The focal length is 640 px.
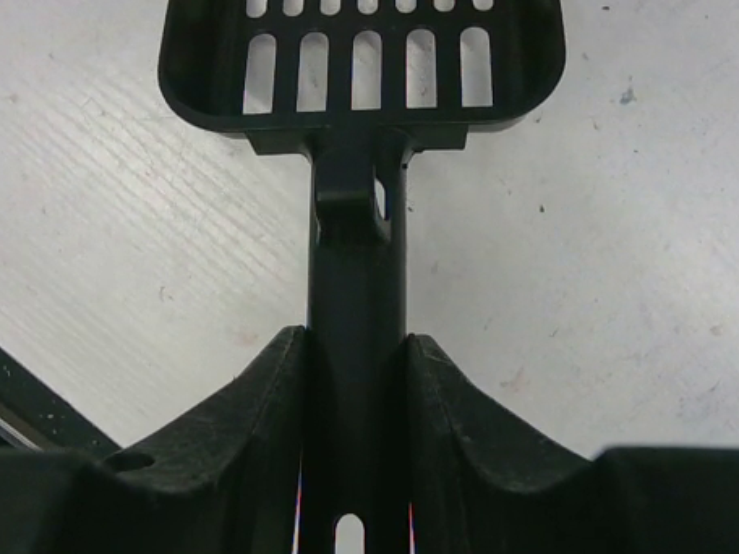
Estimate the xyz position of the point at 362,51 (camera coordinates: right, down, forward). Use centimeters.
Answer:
(-0.2, -7.3, 20.5)

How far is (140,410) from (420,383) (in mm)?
166

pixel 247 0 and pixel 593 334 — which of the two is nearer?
pixel 247 0

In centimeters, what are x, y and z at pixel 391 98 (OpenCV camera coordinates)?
(0.6, -5.2, 18.3)

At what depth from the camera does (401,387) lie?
133 mm

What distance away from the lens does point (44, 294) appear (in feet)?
0.747

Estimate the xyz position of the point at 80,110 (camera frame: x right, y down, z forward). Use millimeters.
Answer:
(-96, -55, 210)

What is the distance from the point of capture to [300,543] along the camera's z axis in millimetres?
121

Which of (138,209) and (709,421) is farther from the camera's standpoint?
(709,421)

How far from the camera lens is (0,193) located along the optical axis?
0.713 ft

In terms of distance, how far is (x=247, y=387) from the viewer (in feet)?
0.342

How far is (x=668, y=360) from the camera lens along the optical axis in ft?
0.785

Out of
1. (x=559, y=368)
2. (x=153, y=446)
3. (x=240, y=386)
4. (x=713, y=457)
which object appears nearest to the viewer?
(x=713, y=457)

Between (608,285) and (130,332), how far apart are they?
17.4 cm

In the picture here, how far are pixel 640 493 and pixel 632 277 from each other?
21.3cm

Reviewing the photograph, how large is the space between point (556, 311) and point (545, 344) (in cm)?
1.3

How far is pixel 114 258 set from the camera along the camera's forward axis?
0.737 ft

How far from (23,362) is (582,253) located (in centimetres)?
20.8

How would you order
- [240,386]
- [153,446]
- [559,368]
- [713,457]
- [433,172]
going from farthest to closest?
[559,368]
[433,172]
[240,386]
[153,446]
[713,457]

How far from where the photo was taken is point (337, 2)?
0.641ft

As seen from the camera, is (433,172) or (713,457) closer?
(713,457)

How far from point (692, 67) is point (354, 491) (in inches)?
7.06

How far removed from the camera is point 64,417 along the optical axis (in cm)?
24.2
